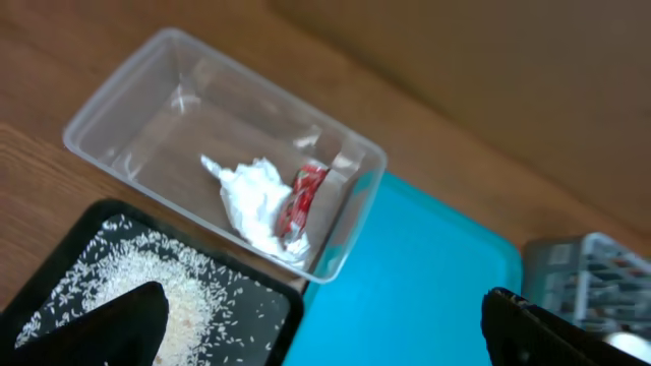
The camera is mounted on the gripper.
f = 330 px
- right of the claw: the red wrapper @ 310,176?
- No.
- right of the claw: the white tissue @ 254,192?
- No.
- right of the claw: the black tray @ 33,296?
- No.
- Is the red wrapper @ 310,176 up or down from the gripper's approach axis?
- In the gripper's frame, pointing straight at the red wrapper @ 310,176 requires the gripper to move down.
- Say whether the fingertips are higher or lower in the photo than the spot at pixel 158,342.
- In the photo, the fingertips appear higher than the spot at pixel 158,342.
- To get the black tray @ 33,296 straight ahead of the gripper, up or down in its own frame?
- For pointing at the black tray @ 33,296, the required vertical shift in the tool frame is down.
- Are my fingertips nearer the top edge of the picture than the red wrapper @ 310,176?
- No.
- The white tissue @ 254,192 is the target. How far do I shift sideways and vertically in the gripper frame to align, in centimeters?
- To line the gripper up with the white tissue @ 254,192 in its own frame, it should move 9.1 centimeters to the left and 12.0 centimeters down.
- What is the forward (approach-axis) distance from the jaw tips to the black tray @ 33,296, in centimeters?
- The axial distance from the jaws to the black tray @ 33,296 is 18.7 centimeters.
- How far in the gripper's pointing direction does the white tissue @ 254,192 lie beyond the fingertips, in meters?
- The forward distance from the fingertips along the approach axis to the white tissue @ 254,192 is 0.297 meters.
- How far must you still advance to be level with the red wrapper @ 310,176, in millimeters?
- Along the tool axis, the red wrapper @ 310,176 sits beyond the tool tip by 356 millimeters.
